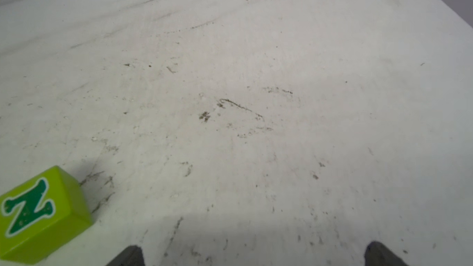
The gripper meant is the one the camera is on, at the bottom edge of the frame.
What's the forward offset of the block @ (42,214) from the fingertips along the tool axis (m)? 0.012m
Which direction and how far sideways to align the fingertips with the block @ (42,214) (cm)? Left by 9.3cm
